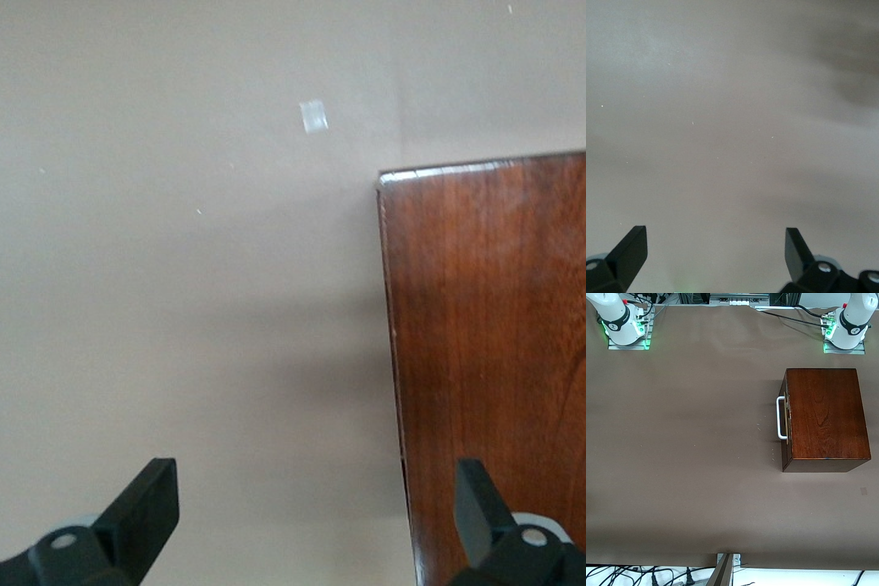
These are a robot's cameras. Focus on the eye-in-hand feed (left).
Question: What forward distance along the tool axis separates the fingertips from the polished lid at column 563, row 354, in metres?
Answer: 0.178

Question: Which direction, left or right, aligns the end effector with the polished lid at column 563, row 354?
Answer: right

